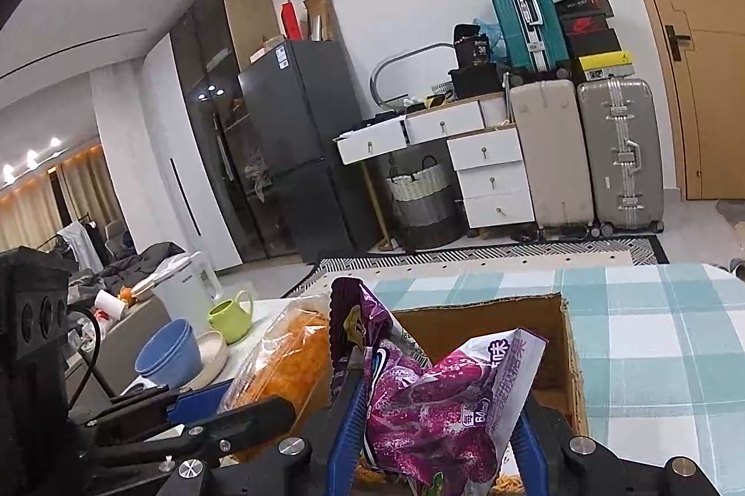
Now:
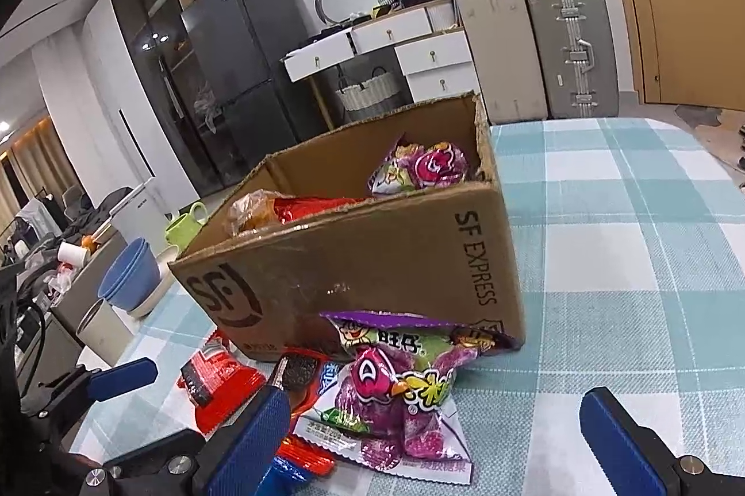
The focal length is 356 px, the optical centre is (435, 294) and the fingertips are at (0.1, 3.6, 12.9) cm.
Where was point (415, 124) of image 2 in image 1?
[499, 314]
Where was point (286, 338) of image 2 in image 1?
out of view
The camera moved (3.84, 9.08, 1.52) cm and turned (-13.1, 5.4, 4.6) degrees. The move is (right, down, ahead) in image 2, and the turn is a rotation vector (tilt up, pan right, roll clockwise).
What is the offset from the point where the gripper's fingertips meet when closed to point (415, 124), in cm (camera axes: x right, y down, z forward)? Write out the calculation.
Match in image 1: (499, 314)
Lens distortion: too large to triangulate
Depth: about 26.4 cm
Right of the camera: about -1.6 cm
Down from the camera: about -13.8 cm
From the fingertips = (right, down, depth) - fingertips = (-1.6, -13.8, 26.4) - (0.1, 3.6, 12.9) = (-1.7, -17.4, 13.5) cm
Is that point where the fingertips would close? no
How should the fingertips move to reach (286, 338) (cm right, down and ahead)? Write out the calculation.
Match in image 1: out of view, so can't triangulate
Depth: about 22.2 cm
Right of the camera: about -10.0 cm
Down from the camera: about 3.0 cm
From the fingertips = (right, down, depth) - fingertips = (-10.0, 3.0, 22.2) - (0.1, 3.6, 12.9) = (-10.1, -0.6, 9.3) cm
Is that point where the fingertips would close? no
